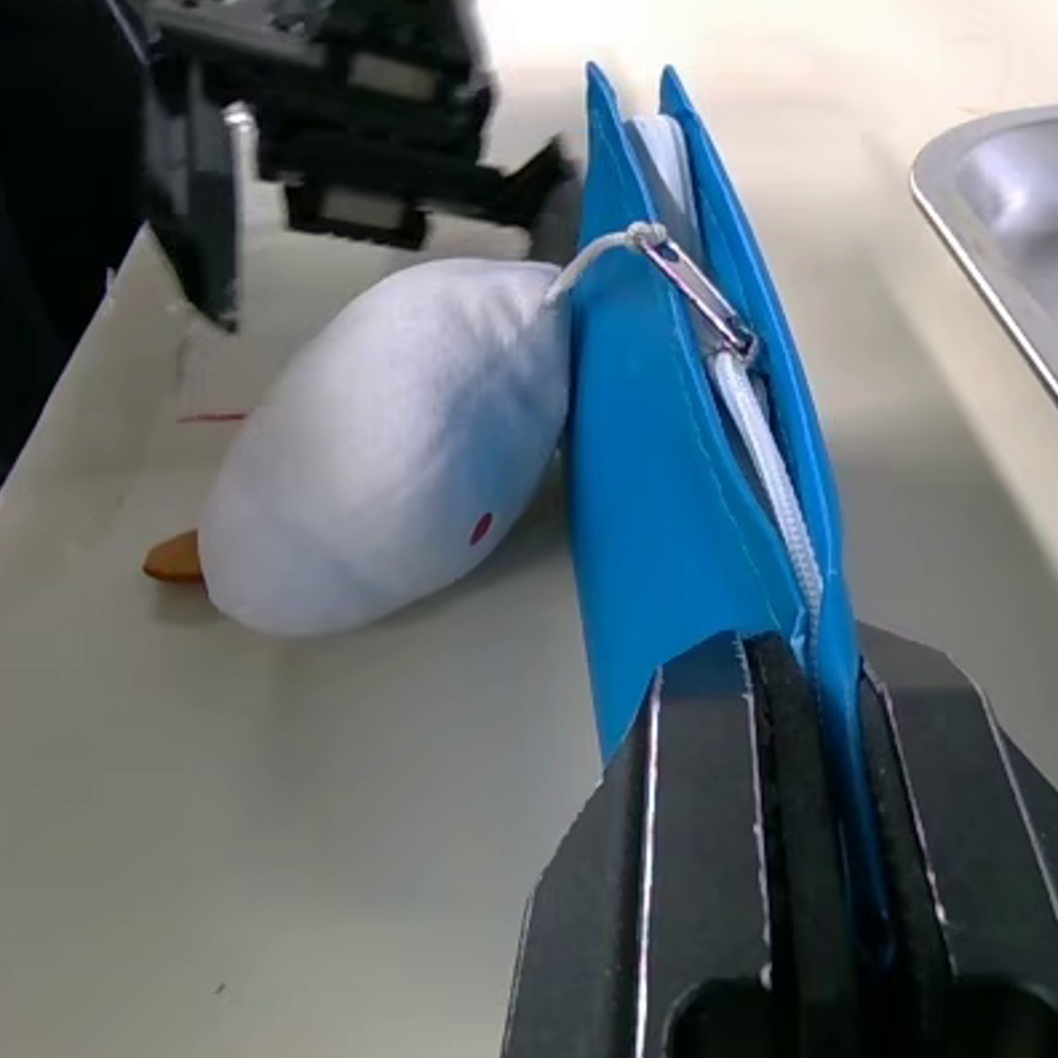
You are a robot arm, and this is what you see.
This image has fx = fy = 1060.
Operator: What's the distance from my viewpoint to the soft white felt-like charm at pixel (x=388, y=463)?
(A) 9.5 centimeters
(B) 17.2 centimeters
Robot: B
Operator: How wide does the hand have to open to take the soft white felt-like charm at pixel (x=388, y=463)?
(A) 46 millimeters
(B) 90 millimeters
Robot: A
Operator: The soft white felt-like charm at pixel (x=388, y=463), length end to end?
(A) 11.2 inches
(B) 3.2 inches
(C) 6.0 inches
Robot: B
